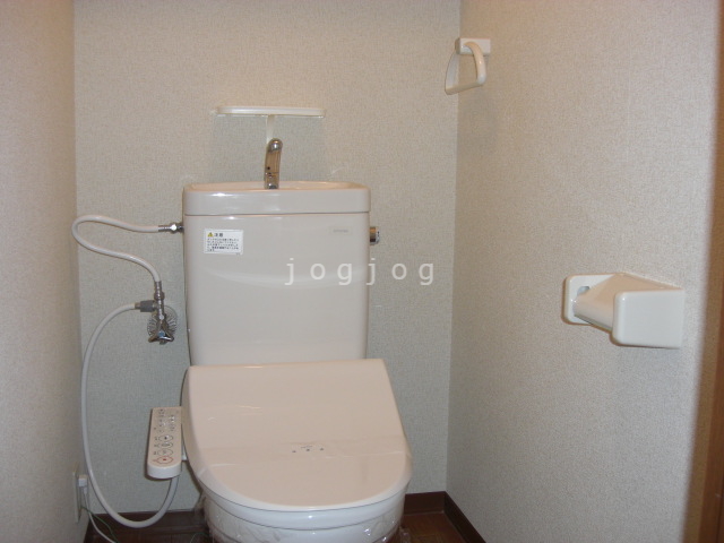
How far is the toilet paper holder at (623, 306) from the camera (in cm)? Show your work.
Opposite edges: (562, 305), (685, 313)
Physical size ≈ 17.1 cm
Size in the image = sqrt((685 - 562)^2 + (313 - 305)^2) = 123 px
Focal length ≈ 790 px
Depth = focal length * physical size / size in the image = 790 * 17.1 / 123 = 109.8 cm
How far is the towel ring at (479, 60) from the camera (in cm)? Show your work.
Opposite edges: (459, 37), (459, 93)
Physical size ≈ 11.9 cm
Size in the image = 93 - 37 = 56 px
Depth = focal length * physical size / size in the image = 790 * 11.9 / 56 = 167.9 cm
